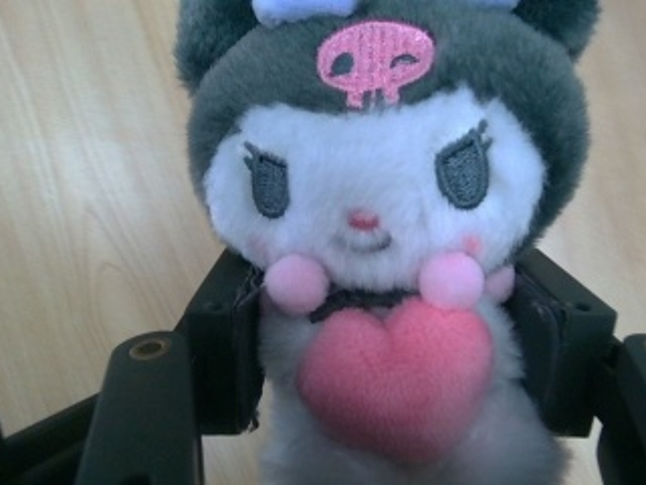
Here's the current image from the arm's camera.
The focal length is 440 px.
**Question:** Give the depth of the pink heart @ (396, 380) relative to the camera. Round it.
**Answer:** 0.06 m

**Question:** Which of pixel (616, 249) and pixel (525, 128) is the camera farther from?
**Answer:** pixel (616, 249)

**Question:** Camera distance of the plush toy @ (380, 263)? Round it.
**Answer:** 0.07 m

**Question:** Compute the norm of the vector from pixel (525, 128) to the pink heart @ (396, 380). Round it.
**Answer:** 0.04 m

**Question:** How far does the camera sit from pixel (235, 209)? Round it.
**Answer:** 0.07 m

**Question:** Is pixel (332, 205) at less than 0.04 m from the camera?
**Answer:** no

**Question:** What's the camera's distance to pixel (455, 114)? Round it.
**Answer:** 0.06 m

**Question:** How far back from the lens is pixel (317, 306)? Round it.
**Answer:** 0.08 m

